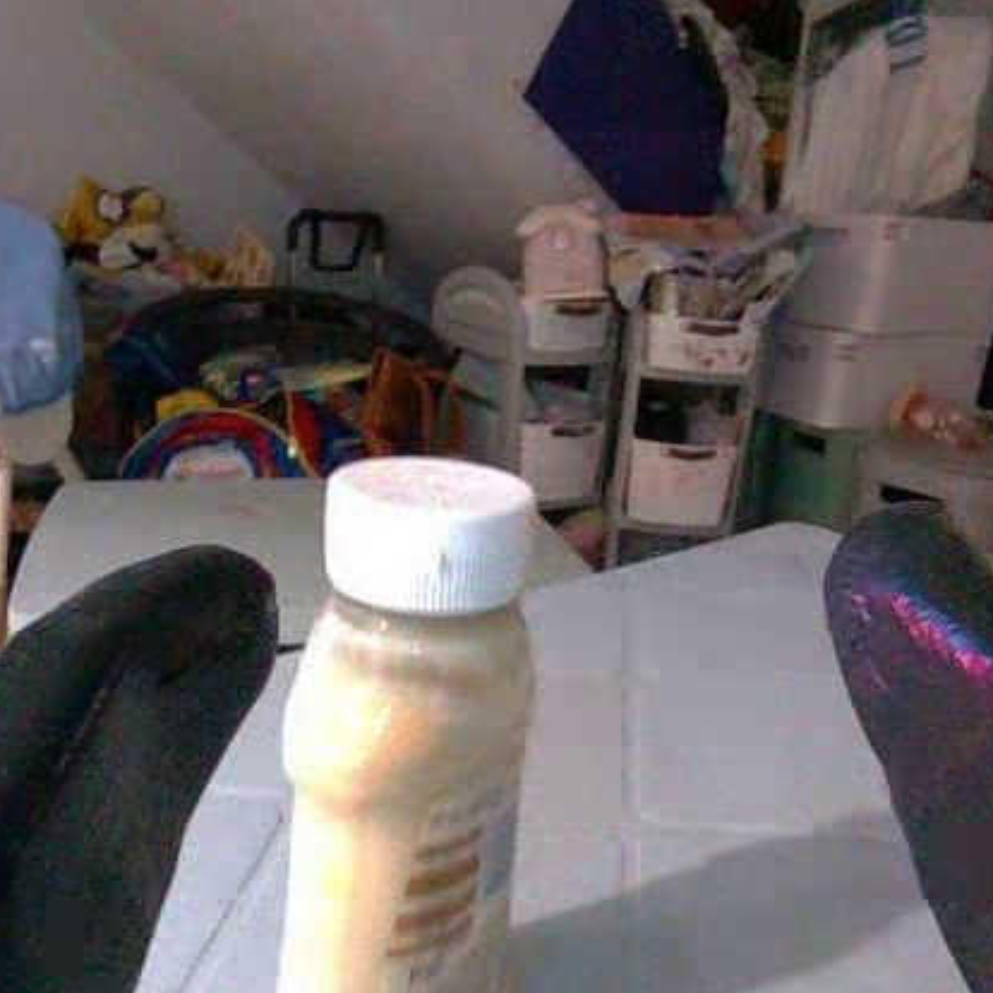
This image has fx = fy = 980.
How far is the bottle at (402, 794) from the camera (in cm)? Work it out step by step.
Actual size ≈ 4.4 cm
Edges: (290, 786), (518, 803)
Size in pixels = sqrt((518 - 290)^2 + (803 - 786)^2) = 229 px
Depth = focal length * actual size / size in pixels = 980 * 4.4 / 229 = 18.8 cm
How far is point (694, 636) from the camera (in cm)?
47.0
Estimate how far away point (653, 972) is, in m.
0.256
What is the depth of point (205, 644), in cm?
8.6
